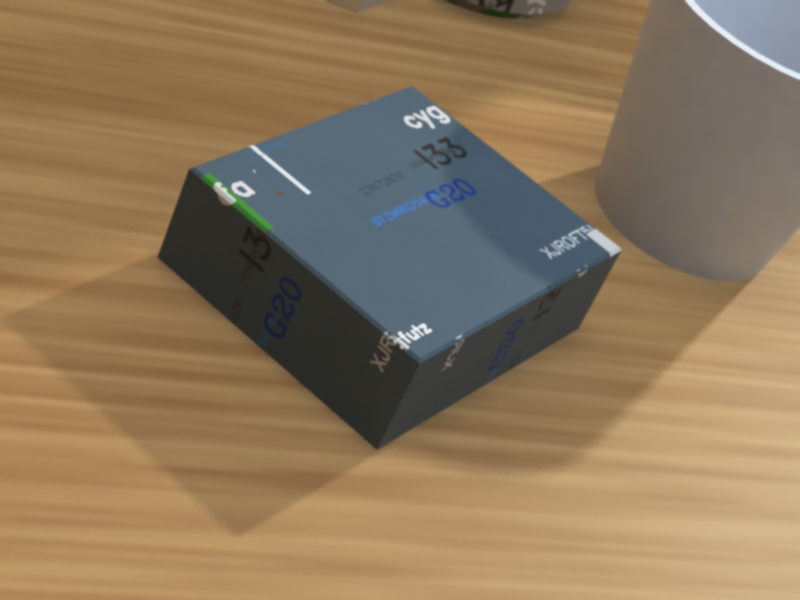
What depth does the camera see the box at (386, 259) at? Measure in cm. A rough figure will do.
=> 44
By how much does the camera's distance to the surface at (770, 203) exceed its distance to the surface at (617, 520)? Measure in cm. A rough figure will do.
=> 7
Which of the surface at (478, 573) and the surface at (475, 178) is the camera farther from?
=> surface at (475, 178)
Which sits in front relative to the camera, the surface at (670, 167) or the surface at (312, 253)?
=> surface at (312, 253)
